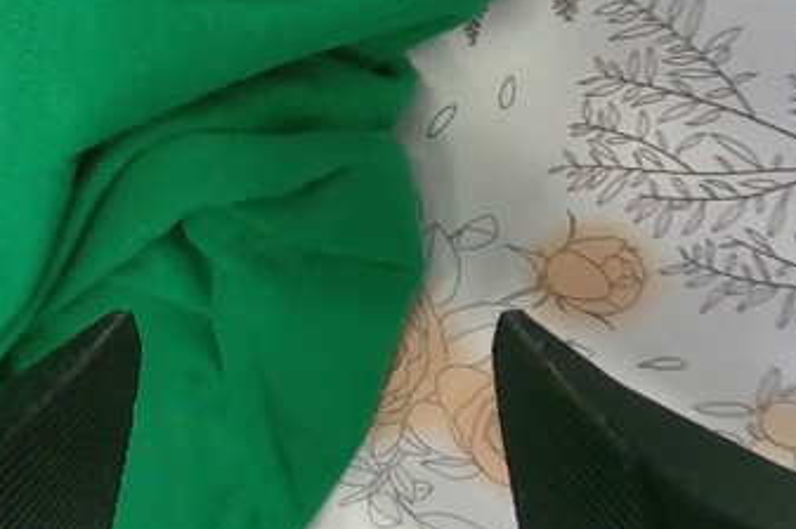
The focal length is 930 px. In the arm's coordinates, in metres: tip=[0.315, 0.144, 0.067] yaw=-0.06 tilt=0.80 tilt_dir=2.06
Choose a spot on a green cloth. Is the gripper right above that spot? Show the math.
Green cloth: pixel (145, 95)
Going straight down, the gripper lands at: (432, 258)
Offset right in the image ≈ -0.028 m
Offset up in the image ≈ 0.037 m
Image right, in the arm's axes = (cos(yaw), sin(yaw)) = (cos(-0.06), sin(-0.06)) = (0.998, -0.060)
Image up, in the arm's axes = (-sin(yaw), cos(yaw)) = (0.060, 0.998)
Move = offset right × image right + offset up × image up = -0.028 × (0.998, -0.060) + 0.037 × (0.060, 0.998) = (-0.026, 0.039) m
Goal = tip + move = (0.315, 0.144) + (-0.026, 0.039) = (0.289, 0.183) m
Length of the move = √((-0.026)² + 0.039²) = 0.047 m
Lined up (within 0.02 m)? 0.047 ≥ 0.02, so no
